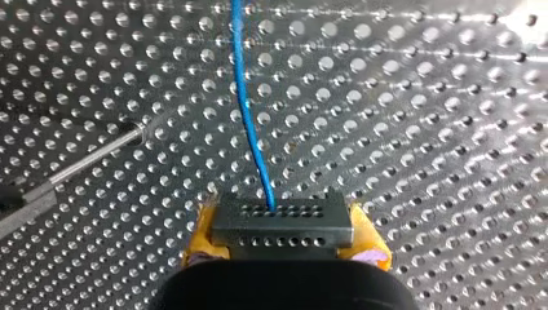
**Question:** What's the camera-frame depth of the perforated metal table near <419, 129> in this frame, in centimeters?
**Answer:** 25.2 cm.

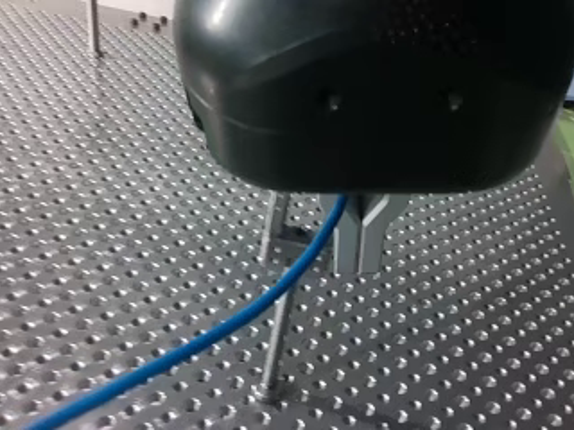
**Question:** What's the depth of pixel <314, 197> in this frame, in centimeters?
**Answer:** 48.5 cm.

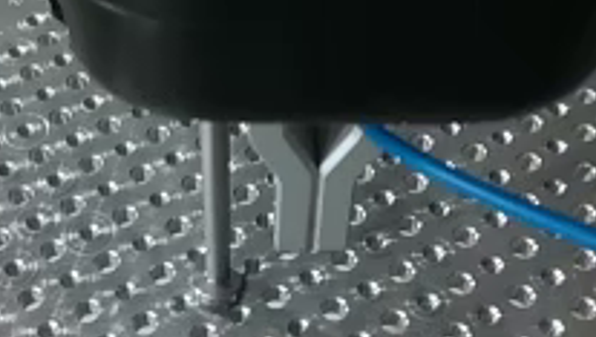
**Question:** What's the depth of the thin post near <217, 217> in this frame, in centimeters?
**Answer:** 26.1 cm.

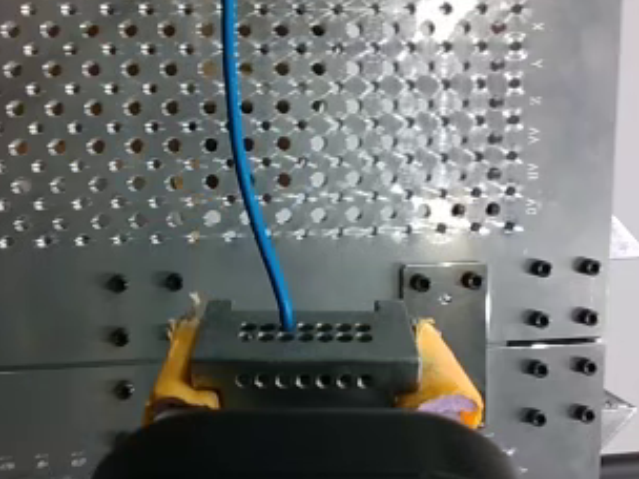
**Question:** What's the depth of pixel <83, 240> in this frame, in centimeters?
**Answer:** 34.4 cm.

